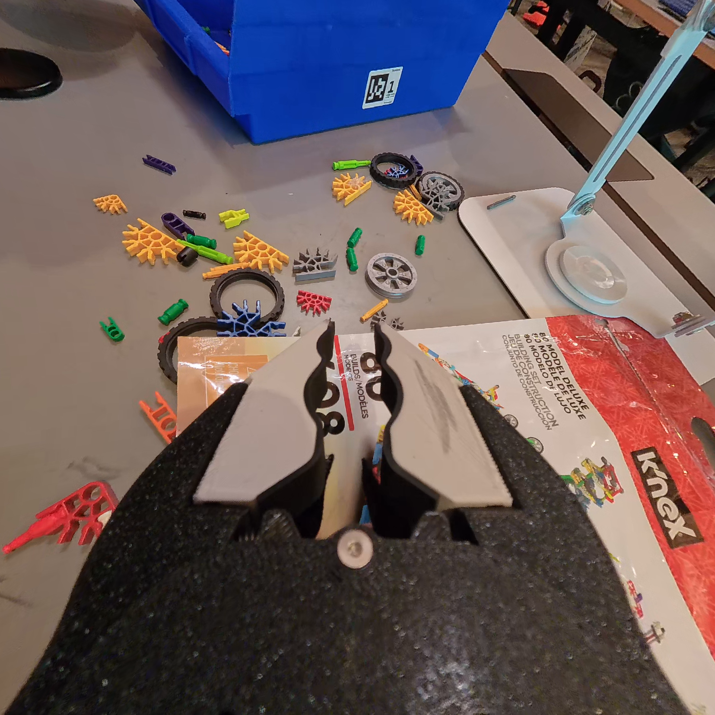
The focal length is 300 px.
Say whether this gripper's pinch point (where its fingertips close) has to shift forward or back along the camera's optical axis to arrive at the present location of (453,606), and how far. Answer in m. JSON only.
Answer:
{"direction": "back", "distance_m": 0.107}

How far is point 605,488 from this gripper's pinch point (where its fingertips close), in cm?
17.2

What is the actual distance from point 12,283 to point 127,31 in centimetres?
31.6

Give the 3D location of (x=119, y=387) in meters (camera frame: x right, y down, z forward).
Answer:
(-0.124, 0.016, 0.157)

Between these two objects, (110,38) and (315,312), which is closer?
(315,312)

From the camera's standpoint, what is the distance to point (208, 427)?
0.079 m

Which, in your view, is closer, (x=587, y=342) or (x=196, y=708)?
(x=196, y=708)

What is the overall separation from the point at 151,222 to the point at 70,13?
0.293 meters

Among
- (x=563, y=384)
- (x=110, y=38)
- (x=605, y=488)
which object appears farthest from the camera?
(x=110, y=38)

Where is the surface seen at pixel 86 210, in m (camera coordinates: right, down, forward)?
(-0.180, -0.098, 0.200)

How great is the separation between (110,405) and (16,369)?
4.9 centimetres

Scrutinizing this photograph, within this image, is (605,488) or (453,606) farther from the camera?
(605,488)

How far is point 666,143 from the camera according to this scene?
1846mm

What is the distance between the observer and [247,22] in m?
0.189

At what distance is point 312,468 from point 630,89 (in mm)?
2079

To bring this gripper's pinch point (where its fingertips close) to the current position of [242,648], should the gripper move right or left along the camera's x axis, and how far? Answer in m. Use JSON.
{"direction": "left", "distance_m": 0.016}

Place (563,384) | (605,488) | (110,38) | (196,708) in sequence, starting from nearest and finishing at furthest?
(196,708) < (605,488) < (563,384) < (110,38)

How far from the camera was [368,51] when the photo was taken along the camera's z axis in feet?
0.816

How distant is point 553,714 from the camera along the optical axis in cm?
3.6

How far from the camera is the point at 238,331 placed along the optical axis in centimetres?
17.6

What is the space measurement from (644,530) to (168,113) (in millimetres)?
457

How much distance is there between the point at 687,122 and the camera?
1.370 metres

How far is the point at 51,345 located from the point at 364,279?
0.186 metres

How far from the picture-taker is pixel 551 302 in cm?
24.4

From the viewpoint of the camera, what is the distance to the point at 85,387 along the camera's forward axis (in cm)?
15.3

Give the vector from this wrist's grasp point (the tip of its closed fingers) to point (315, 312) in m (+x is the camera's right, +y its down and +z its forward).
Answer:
(-0.029, -0.015, 0.048)

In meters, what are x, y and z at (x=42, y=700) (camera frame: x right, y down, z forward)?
(-0.041, 0.045, 0.039)
